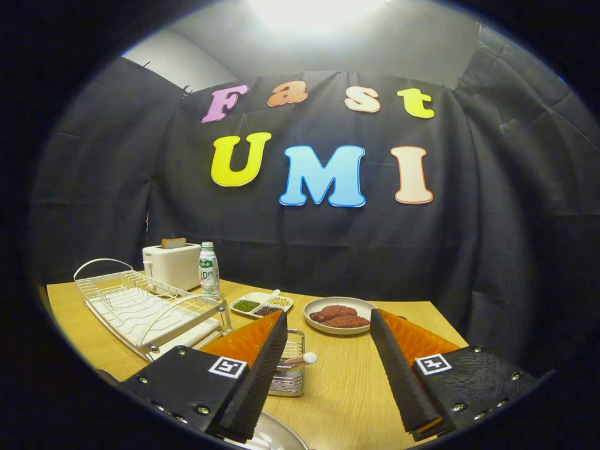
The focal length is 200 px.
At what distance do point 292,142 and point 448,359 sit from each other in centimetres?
94.7

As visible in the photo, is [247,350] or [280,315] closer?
[247,350]

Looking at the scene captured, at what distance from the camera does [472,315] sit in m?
0.52

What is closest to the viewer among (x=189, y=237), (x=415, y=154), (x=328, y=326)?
(x=328, y=326)

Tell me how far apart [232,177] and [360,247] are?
0.67m

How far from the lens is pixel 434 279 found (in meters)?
0.68

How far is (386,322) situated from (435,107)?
117.4 cm

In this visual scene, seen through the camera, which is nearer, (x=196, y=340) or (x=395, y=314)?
(x=196, y=340)

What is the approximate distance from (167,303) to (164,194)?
2.671ft

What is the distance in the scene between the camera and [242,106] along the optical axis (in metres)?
0.93

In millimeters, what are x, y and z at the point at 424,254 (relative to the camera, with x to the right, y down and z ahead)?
(489, 130, 694)

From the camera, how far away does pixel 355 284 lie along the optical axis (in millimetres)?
756

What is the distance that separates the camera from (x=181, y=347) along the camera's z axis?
0.07 meters

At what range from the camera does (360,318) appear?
0.44 meters

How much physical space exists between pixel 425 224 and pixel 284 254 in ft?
1.94

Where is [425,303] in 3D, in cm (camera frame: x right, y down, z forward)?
(39.9, 29.4, 52.8)

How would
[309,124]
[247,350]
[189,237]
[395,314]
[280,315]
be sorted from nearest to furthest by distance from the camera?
[247,350]
[280,315]
[395,314]
[309,124]
[189,237]

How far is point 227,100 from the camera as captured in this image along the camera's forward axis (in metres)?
0.95

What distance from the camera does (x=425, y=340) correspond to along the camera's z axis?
78 mm

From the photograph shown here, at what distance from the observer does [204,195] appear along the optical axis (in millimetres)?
926

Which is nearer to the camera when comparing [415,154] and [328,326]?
[328,326]

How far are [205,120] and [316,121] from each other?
668 mm

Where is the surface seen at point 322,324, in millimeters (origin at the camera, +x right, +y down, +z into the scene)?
(45, 264, 420)
